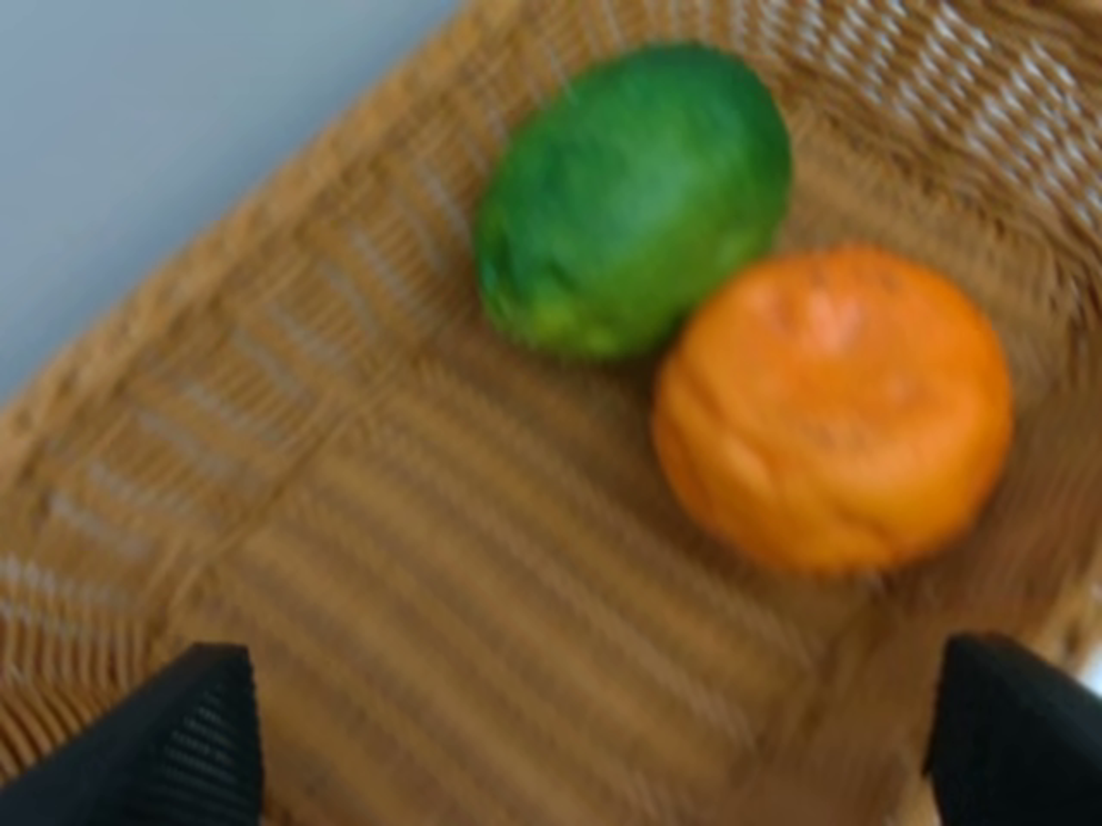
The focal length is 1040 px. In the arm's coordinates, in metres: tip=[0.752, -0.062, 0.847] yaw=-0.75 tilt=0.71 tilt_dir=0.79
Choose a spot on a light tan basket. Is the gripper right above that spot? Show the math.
Light tan basket: pixel (429, 568)
Going straight down, the gripper lands at: (560, 712)
Error right in the picture: about -0.031 m
Error up in the picture: about 0.034 m
Picture right, in the arm's axes = (cos(yaw), sin(yaw)) = (cos(-0.75), sin(-0.75)) = (0.732, -0.682)
Picture up, in the arm's axes = (-sin(yaw), cos(yaw)) = (0.682, 0.732)
Move = error right * picture right + error up * picture up = -0.031 * (0.732, -0.682) + 0.034 * (0.682, 0.732) = (0.000, 0.046) m
Goal = tip + move = (0.752, -0.062) + (0.000, 0.046) = (0.752, -0.016) m
Length of the move = sqrt(0.000^2 + 0.046^2) = 0.046 m
Lined up (within 0.02 m)? 0.046 >= 0.02, so no
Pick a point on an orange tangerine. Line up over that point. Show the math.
Orange tangerine: pixel (834, 406)
Going straight down, the gripper lands at: (560, 712)
Error right in the picture: about 0.051 m
Error up in the picture: about 0.055 m
Picture right, in the arm's axes = (cos(yaw), sin(yaw)) = (cos(-0.75), sin(-0.75)) = (0.732, -0.682)
Picture up, in the arm's axes = (-sin(yaw), cos(yaw)) = (0.682, 0.732)
Move = error right * picture right + error up * picture up = 0.051 * (0.732, -0.682) + 0.055 * (0.682, 0.732) = (0.075, 0.005) m
Goal = tip + move = (0.752, -0.062) + (0.075, 0.005) = (0.827, -0.057) m
Length of the move = sqrt(0.075^2 + 0.005^2) = 0.075 m
Already lined up (within 0.02 m)? 0.075 >= 0.02, so no
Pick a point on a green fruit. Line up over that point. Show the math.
Green fruit: pixel (631, 198)
Going straight down, the gripper lands at: (560, 712)
Error right in the picture: about 0.013 m
Error up in the picture: about 0.099 m
Picture right, in the arm's axes = (cos(yaw), sin(yaw)) = (cos(-0.75), sin(-0.75)) = (0.732, -0.682)
Picture up, in the arm's axes = (-sin(yaw), cos(yaw)) = (0.682, 0.732)
Move = error right * picture right + error up * picture up = 0.013 * (0.732, -0.682) + 0.099 * (0.682, 0.732) = (0.077, 0.064) m
Goal = tip + move = (0.752, -0.062) + (0.077, 0.064) = (0.829, 0.002) m
Length of the move = sqrt(0.077^2 + 0.064^2) = 0.100 m
Already lined up (within 0.02 m)? 0.100 >= 0.02, so no
